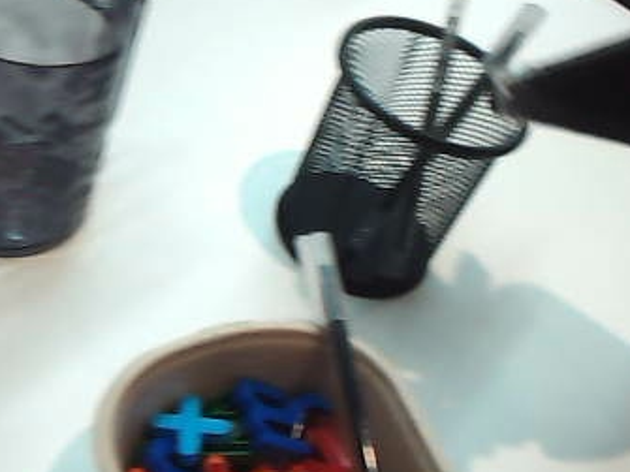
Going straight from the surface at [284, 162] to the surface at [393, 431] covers 188 mm.
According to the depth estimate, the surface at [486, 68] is 387 mm from the camera.
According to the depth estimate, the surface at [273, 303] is 381 mm from the camera.
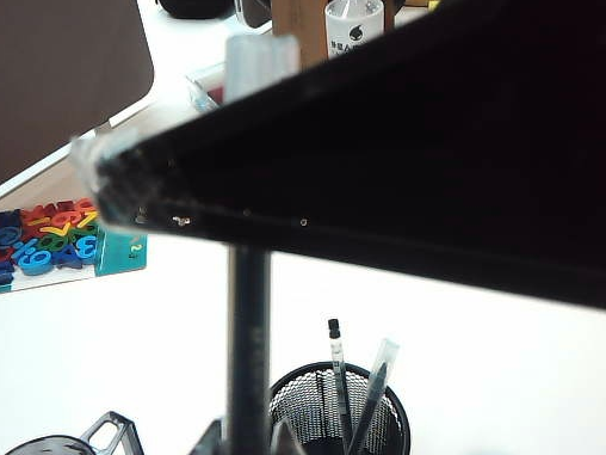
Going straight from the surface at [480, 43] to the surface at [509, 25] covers 4 mm.
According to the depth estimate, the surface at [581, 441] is 399 mm from the camera.
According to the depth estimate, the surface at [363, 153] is 74 mm from the camera.
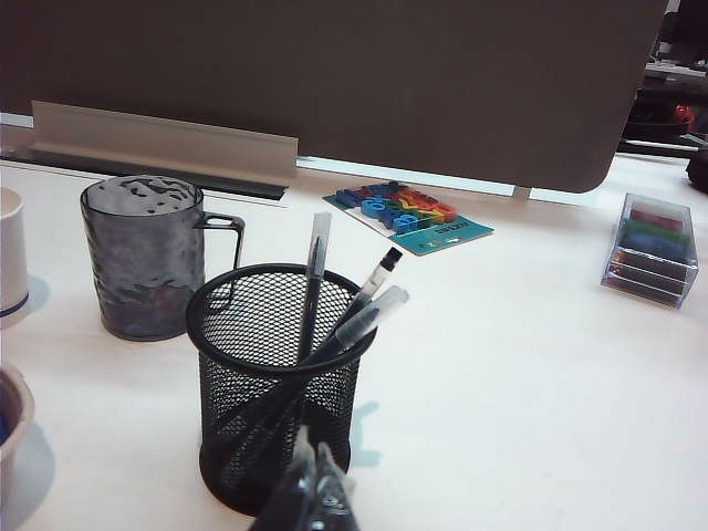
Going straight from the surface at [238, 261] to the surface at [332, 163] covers 406 mm.
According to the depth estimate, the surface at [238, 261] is 361 mm from the camera.
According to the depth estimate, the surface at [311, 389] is 219 mm from the camera.
